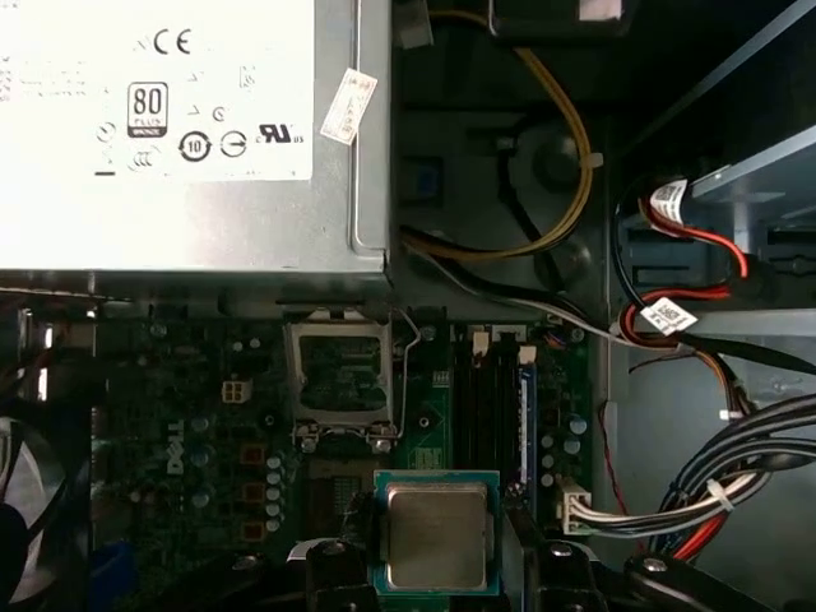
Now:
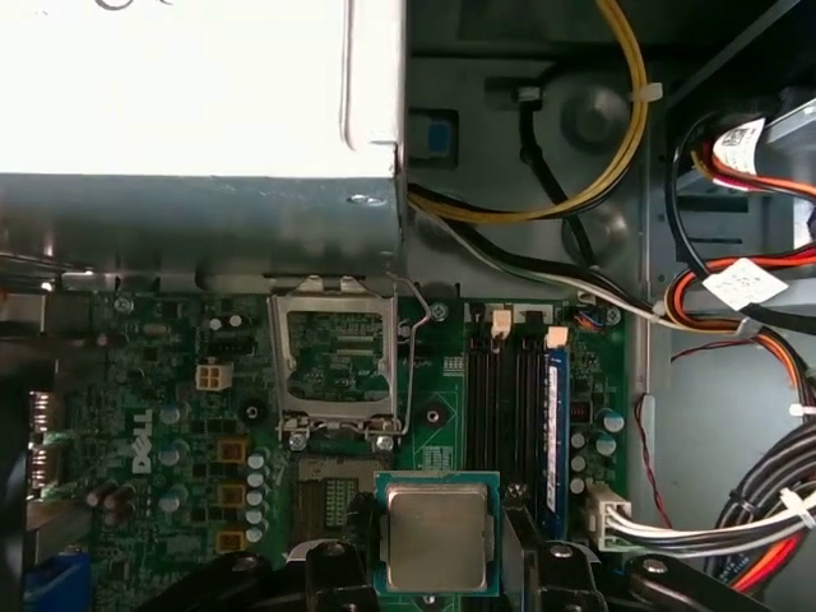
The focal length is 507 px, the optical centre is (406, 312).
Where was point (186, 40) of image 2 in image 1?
[243, 180]
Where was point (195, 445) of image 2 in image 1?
[221, 449]
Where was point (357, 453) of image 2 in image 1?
[360, 454]
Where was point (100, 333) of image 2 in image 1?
[139, 355]
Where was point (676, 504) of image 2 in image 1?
[631, 493]
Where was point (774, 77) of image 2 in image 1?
[695, 145]
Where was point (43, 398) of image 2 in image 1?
[93, 411]
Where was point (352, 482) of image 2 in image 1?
[356, 480]
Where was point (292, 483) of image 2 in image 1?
[304, 481]
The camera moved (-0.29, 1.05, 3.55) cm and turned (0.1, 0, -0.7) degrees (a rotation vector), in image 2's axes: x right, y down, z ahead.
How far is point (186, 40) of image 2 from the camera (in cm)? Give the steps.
In image 1: (243, 180)
Lens distortion: small
Without the rotation = (243, 180) rotated by (-0.1, 0, 0.7) degrees = (245, 179)
Shift in y = 179 - 40 = 139 px
Pixels from centre = 179 - 312 = -133 px
Depth = (focal length * move down - pixels from centre * move ahead) / shift = (507 * 1.05 - (-133) * 3.55) / 139 = (532.35 - (-472.15)) / 139 = 1004.5 / 139 = 7.2 cm
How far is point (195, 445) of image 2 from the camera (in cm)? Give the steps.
In image 1: (221, 449)
Lens distortion: small
Without the rotation = (221, 449) rotated by (-0.1, 0, 0.7) degrees = (219, 448)
Shift in x = 219 - 195 = 24 px
Pixels from centre = 219 - 406 = -187 px
Depth = (focal length * move right - pixels from centre * move ahead) / shift = (507 * (-0.29) - (-187) * 3.55) / 24 = (-147.03 - (-663.85)) / 24 = 516.82 / 24 = 21.5 cm
